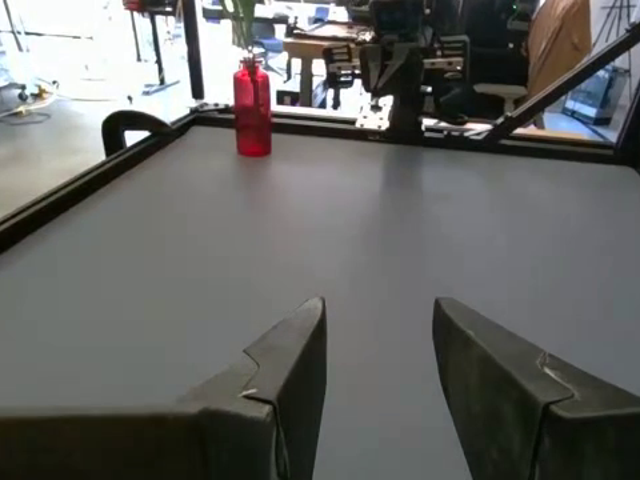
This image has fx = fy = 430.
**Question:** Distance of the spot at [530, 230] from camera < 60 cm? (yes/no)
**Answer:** Yes

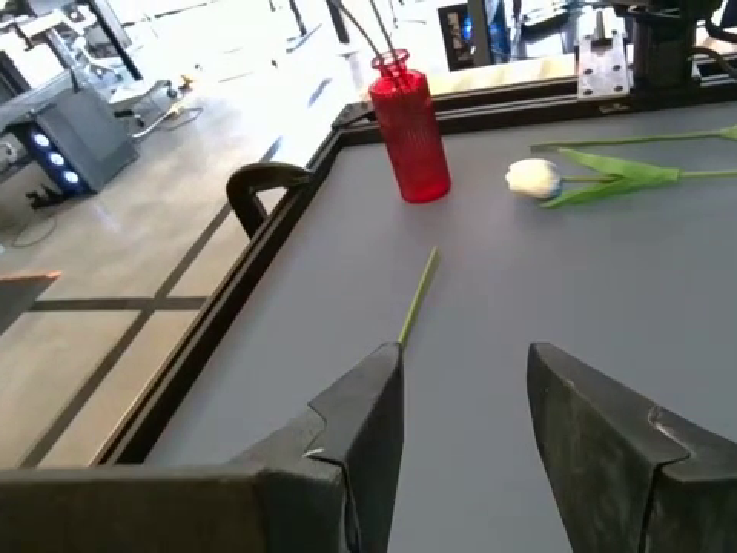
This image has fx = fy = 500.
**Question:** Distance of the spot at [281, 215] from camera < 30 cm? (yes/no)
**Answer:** No

